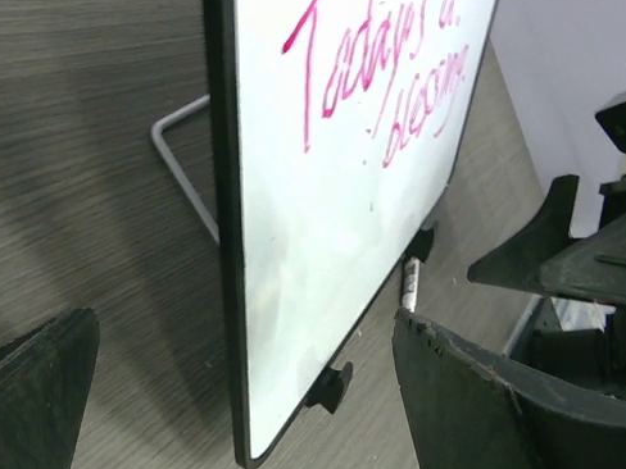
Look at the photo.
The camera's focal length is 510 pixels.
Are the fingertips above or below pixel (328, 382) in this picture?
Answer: Above
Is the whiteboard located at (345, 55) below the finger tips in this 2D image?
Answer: No
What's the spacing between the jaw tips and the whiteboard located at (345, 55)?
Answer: Roughly 87 millimetres
